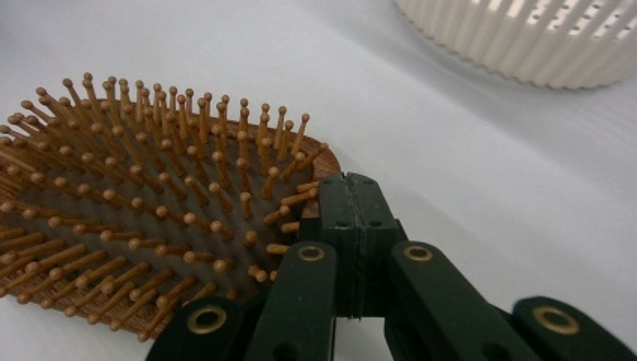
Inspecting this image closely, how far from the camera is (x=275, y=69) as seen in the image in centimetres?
16.3

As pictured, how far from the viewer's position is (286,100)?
15.4 centimetres

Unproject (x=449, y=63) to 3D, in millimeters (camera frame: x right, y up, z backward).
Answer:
(66, 58, -162)

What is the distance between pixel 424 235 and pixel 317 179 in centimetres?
4.8

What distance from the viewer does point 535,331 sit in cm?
5.1

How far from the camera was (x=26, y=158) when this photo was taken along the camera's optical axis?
0.334ft

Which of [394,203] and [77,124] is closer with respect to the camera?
[77,124]

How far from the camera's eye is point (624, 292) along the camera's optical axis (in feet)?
0.363

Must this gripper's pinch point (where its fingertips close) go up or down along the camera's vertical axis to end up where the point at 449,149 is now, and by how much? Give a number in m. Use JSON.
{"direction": "up", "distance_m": 0.020}

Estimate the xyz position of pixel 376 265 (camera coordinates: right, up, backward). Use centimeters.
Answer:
(1.3, -1.9, -7.2)

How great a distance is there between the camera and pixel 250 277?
0.294 ft

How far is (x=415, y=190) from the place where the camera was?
131 mm

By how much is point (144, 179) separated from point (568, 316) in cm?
10.2

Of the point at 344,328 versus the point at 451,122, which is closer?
the point at 344,328

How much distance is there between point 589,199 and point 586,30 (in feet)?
0.207

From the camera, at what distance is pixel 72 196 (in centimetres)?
9.8

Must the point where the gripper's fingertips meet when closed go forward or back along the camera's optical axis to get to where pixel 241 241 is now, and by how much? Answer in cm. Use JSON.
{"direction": "back", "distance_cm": 2.0}

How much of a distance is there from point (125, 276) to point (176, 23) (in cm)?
15.1

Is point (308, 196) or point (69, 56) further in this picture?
point (69, 56)

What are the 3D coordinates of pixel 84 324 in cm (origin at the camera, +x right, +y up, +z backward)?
(-7.9, -4.9, -11.0)

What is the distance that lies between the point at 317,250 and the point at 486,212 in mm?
89

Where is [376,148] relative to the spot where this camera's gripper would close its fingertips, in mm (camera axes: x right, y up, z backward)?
(16, 20, -28)

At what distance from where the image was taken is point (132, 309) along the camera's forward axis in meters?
0.084

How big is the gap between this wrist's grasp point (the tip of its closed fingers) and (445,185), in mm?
47

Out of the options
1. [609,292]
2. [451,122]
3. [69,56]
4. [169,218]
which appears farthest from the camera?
[69,56]

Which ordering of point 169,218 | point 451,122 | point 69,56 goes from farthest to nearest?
point 69,56, point 451,122, point 169,218

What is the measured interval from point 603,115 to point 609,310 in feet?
0.285
